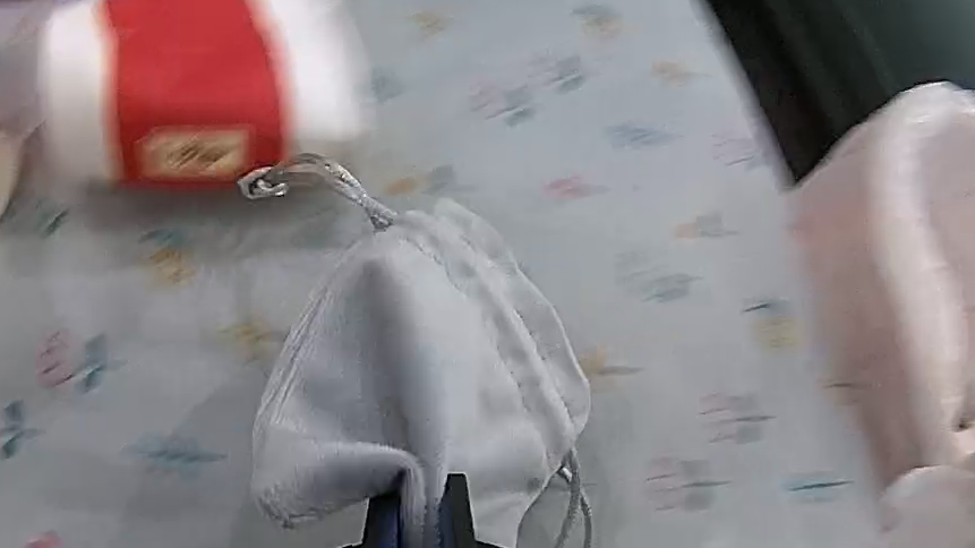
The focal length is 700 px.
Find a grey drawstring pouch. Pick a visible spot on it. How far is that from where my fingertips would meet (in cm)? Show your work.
Where the fingertips would meet: pixel (416, 500), depth ≈ 13.1 cm
Grey drawstring pouch: pixel (417, 352), depth ≈ 13.4 cm
Ahead = object depth − fingertip depth = 13.4 − 13.1 = 0.3 cm
Right of the fingertips ≈ 0.0 cm
Down from the fingertips ≈ -2.8 cm
Distance = √(ahead² + right² + down²) = √(0.3² + 0.0² + (-2.8)²) = 2.8 cm
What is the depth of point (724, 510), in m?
0.189
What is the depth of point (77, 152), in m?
0.167
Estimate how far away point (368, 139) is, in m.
0.217
